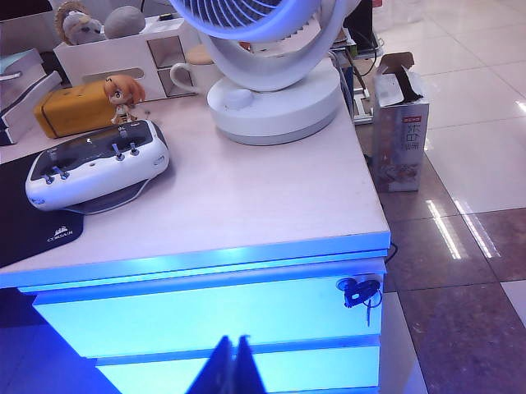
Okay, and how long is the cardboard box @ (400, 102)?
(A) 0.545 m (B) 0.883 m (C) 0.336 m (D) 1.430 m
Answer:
A
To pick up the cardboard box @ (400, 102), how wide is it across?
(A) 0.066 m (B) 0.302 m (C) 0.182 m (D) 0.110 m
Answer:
C
